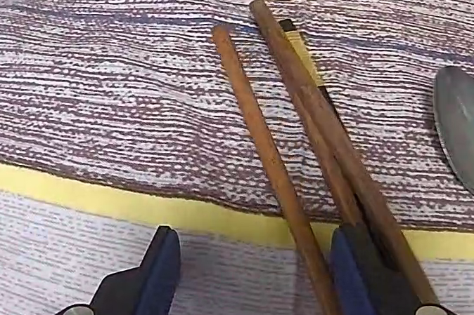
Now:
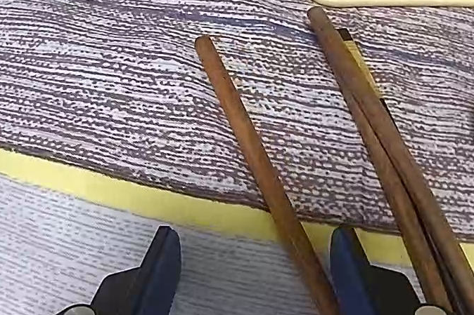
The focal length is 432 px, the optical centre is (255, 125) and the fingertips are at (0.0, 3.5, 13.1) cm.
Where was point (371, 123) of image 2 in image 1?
[310, 111]
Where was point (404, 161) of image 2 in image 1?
[341, 147]
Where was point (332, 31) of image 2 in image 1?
[273, 22]
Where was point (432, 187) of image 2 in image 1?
[377, 173]
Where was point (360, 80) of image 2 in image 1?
[299, 69]
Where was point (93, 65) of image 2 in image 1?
[45, 72]
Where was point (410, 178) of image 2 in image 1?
[348, 164]
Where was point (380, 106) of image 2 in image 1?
[318, 93]
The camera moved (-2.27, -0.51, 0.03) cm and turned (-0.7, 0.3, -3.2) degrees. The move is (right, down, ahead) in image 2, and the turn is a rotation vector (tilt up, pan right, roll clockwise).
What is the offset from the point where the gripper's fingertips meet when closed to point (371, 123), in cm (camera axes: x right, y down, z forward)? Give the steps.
Match in image 1: (310, 111)
Lens distortion: small
Without the rotation = (310, 111) rotated by (0.7, -0.3, 3.2) degrees = (309, 109)
Parallax in x = 309 - 371 = -62 px
Pixels from centre = 309 - 255 = 54 px
Depth = (focal length × move right - pixels from centre × move ahead) / parallax = (432 × (-2.27) - 54 × 0.03) / (-62) = (-980.64 - 1.62) / (-62) = -982.26 / (-62) = 15.8 cm
Right of the camera = (x - centre x) × depth / focal length = (371 - 255) × 15.8 / 432 = 4.2 cm
Down from the camera = (y - centre y) × depth / focal length = (123 - 125) × 15.8 / 432 = -0.1 cm
Offset = (right, down, depth) - fingertips = (4.2, -0.1, 15.8) - (0.0, 3.5, 13.1) = (4.2, -3.6, 2.7) cm
Between the fingers? no
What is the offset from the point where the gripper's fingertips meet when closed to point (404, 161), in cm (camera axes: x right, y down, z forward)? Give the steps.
Match in image 1: (341, 147)
Lens distortion: small
Without the rotation = (341, 147) rotated by (0.7, -0.3, 3.2) degrees = (337, 146)
Parallax in x = 337 - 404 = -67 px
Pixels from centre = 337 - 255 = 82 px
Depth = (focal length × move right - pixels from centre × move ahead) / parallax = (432 × (-2.27) - 82 × 0.03) / (-67) = (-980.64 - 2.46) / (-67) = -983.1 / (-67) = 14.7 cm
Right of the camera ≈ 5.3 cm
Down from the camera ≈ 1.3 cm
Offset = (right, down, depth) - fingertips = (5.3, 1.3, 14.7) - (0.0, 3.5, 13.1) = (5.3, -2.2, 1.6) cm
Between the fingers? no
